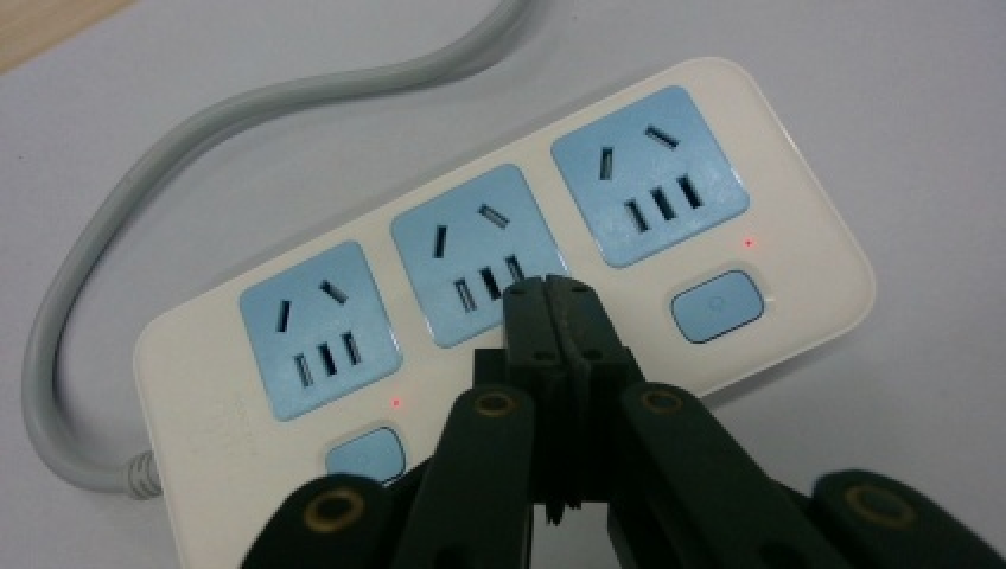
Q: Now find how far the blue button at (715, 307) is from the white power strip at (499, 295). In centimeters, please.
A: 4.6 centimetres
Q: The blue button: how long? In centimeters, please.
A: 1.8 centimetres
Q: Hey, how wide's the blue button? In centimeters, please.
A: 1.1 centimetres
